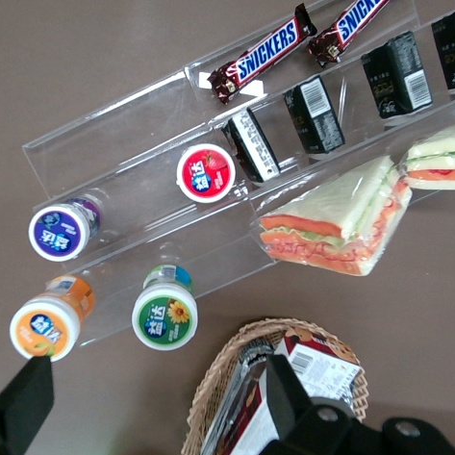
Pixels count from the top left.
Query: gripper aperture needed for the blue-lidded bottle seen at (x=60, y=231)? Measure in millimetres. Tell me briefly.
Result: Edge to edge, the blue-lidded bottle seen at (x=60, y=231) spans 54mm.
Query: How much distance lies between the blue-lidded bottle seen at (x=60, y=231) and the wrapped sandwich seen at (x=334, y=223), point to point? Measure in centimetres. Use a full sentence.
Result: From the blue-lidded bottle seen at (x=60, y=231) to the wrapped sandwich seen at (x=334, y=223) it is 24cm.
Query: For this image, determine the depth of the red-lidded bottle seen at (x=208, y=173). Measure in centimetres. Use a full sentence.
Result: From the lens, the red-lidded bottle seen at (x=208, y=173) is about 35cm away.
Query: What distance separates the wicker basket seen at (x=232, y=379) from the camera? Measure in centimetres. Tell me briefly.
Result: The depth of the wicker basket seen at (x=232, y=379) is 50cm.
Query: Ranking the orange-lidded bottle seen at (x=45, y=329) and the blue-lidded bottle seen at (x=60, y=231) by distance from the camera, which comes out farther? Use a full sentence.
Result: Of the orange-lidded bottle seen at (x=45, y=329) and the blue-lidded bottle seen at (x=60, y=231), the more remote from the camera is the blue-lidded bottle.
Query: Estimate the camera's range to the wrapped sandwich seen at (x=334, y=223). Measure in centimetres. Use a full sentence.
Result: The wrapped sandwich seen at (x=334, y=223) is at a depth of 27cm.
